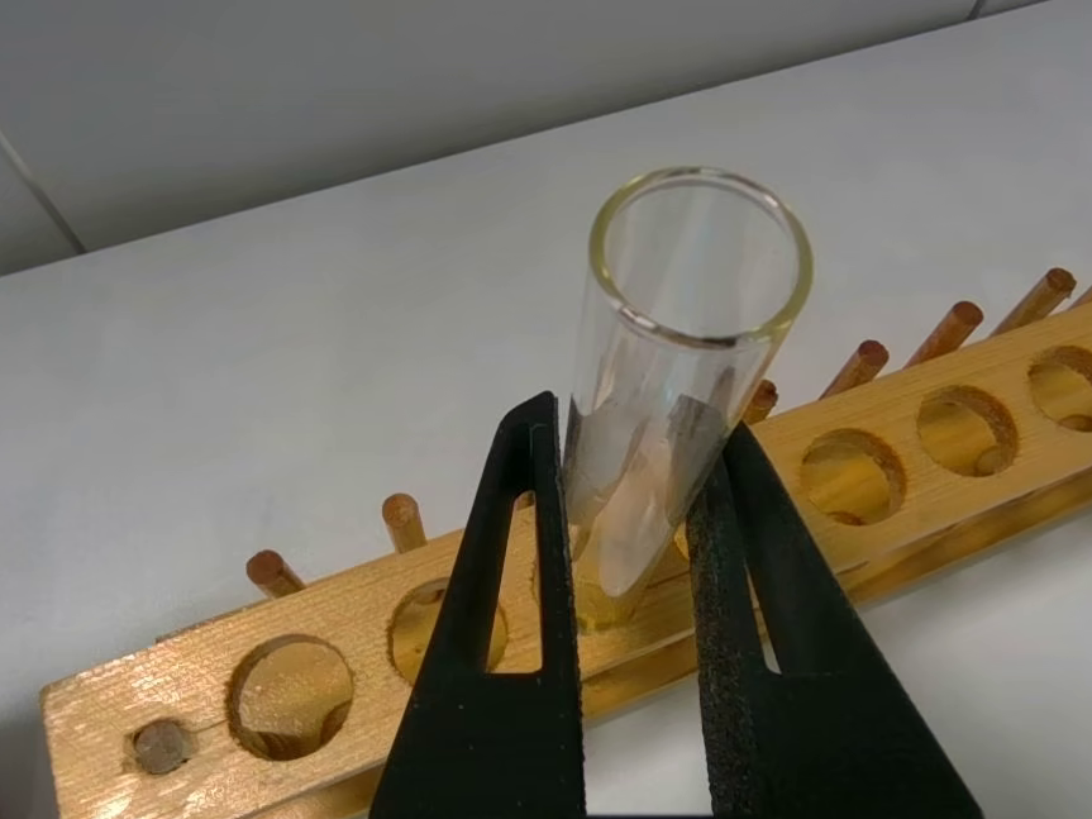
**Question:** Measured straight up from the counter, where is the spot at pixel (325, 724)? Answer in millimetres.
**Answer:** approx. 84mm

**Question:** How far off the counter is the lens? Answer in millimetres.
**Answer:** approx. 240mm

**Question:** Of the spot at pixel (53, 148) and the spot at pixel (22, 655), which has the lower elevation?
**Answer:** the spot at pixel (22, 655)

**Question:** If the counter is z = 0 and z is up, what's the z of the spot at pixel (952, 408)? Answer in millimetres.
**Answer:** approx. 82mm

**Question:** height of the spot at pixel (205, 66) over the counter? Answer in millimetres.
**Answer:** approx. 55mm

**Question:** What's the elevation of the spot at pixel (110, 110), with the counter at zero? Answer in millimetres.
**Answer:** approx. 47mm

